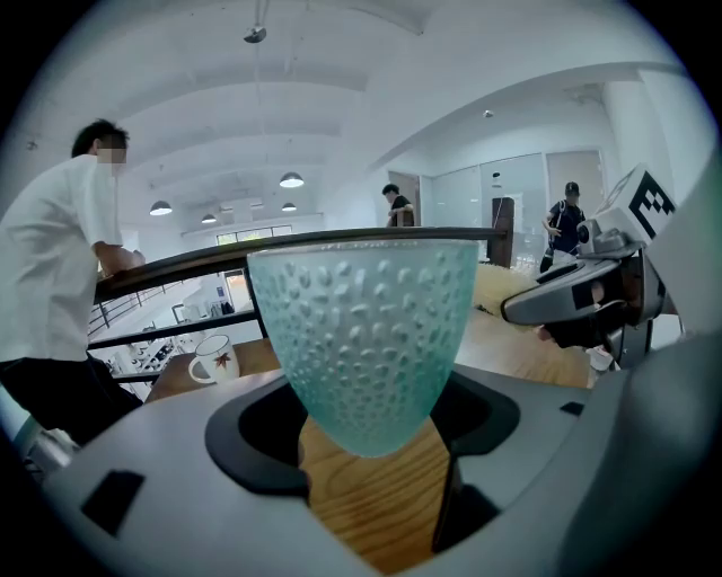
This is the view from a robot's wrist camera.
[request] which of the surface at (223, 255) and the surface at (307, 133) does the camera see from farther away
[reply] The surface at (307, 133).
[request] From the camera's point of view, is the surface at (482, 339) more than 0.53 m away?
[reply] No.
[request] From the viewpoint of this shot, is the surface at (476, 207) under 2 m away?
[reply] No.
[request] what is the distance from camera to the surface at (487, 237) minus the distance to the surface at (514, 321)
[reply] 0.883 m.
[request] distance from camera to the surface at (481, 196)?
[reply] 2.932 m.
